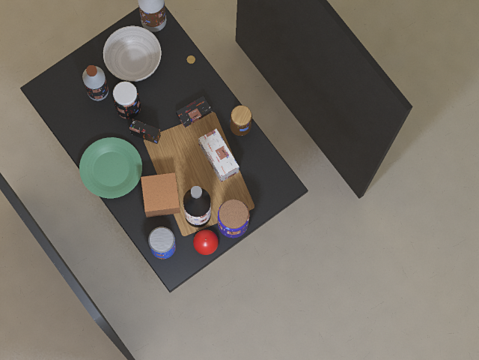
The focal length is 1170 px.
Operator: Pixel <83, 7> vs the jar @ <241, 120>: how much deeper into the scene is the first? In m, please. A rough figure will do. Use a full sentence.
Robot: Measured from the camera, pixel <83, 7> sits behind the jar @ <241, 120> by 1.2 meters.
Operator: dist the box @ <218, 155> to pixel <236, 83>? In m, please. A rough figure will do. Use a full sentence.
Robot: As the crow flies, the box @ <218, 155> to pixel <236, 83> is 1.2 meters.
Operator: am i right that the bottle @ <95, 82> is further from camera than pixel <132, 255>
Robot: no
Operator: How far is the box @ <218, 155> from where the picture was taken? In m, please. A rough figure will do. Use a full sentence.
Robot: Measured from the camera, the box @ <218, 155> is 3.4 meters away.
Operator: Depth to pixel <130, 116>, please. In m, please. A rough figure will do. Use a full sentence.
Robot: The estimated depth of pixel <130, 116> from the camera is 3.4 meters.
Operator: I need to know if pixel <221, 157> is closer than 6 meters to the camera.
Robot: yes
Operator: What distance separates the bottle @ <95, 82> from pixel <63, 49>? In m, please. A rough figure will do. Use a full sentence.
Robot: Measured point to point, the bottle @ <95, 82> and pixel <63, 49> are 1.2 meters apart.
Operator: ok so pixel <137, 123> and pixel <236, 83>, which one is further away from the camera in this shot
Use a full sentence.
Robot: Comparing pixel <137, 123> with pixel <236, 83>, the object at greater depth is pixel <236, 83>.
